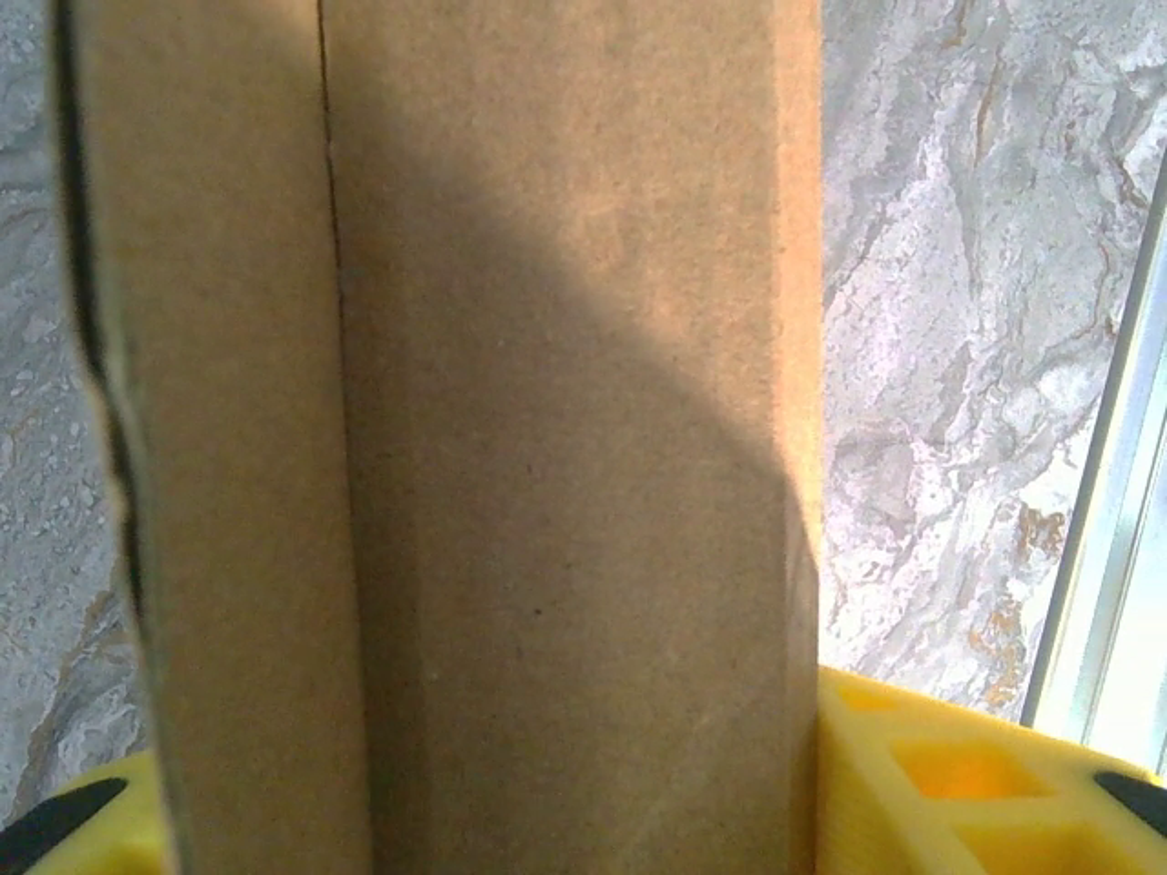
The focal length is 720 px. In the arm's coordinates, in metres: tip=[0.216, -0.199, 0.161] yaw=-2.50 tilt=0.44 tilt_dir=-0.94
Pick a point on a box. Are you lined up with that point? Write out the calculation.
Box: pixel (447, 281)
Going straight down, the gripper lands at: (602, 707)
Error right in the picture ≈ -0.013 m
Error up in the picture ≈ 0.049 m
Picture right, in the arm's axes = (cos(yaw), sin(yaw)) = (cos(-2.50), sin(-2.50)) = (-0.801, -0.598)
Picture up, in the arm's axes = (-sin(yaw), cos(yaw)) = (0.598, -0.801)
Move = error right * picture right + error up * picture up = -0.013 * (-0.801, -0.598) + 0.049 * (0.598, -0.801) = (0.040, -0.031) m
Target = tip + move = (0.216, -0.199) + (0.040, -0.031) = (0.256, -0.230) m
Length of the move = sqrt(0.040^2 + (-0.031)^2) = 0.051 m
Lined up (within 0.02 m)? 0.051 >= 0.02, so no
